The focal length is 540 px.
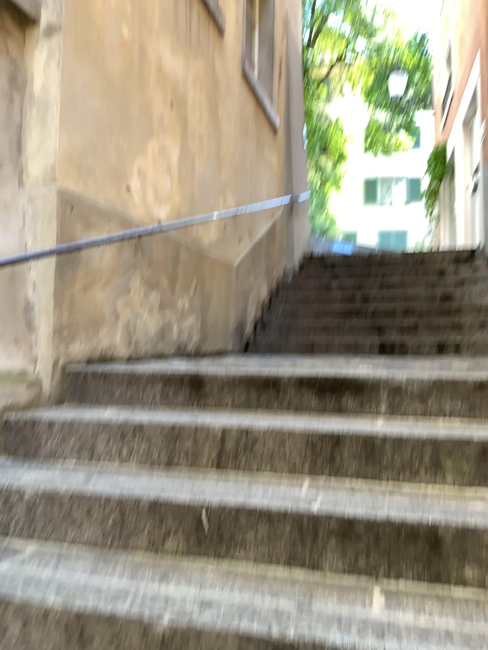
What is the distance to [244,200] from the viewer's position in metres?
4.88

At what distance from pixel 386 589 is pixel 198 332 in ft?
8.57

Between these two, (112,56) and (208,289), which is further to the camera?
(208,289)

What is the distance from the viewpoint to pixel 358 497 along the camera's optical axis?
1507 millimetres

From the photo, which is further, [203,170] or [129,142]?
[203,170]

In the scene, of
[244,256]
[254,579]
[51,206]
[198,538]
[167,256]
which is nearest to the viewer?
[254,579]

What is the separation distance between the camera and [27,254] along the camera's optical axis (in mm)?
2178

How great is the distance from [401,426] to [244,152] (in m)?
3.82

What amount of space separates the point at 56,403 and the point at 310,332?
9.94ft

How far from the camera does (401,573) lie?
1328mm

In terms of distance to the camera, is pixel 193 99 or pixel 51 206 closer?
pixel 51 206

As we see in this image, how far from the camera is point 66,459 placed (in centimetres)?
189

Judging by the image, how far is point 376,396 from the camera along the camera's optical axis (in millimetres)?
1974

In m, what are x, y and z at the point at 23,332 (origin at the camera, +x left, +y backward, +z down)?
(0.88, -2.16, 0.04)

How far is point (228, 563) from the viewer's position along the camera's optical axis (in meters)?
1.43

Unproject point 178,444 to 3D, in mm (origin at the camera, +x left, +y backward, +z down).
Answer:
(222, -1798, 402)

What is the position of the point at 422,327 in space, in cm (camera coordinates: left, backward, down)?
(-154, -474, 4)

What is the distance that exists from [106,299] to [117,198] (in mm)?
525

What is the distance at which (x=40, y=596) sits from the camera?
1250 mm

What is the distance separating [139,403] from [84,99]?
1417mm

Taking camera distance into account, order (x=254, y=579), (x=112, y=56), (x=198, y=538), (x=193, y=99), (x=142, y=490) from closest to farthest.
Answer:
(x=254, y=579) → (x=198, y=538) → (x=142, y=490) → (x=112, y=56) → (x=193, y=99)

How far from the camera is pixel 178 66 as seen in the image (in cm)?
350

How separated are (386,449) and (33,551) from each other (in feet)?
3.48
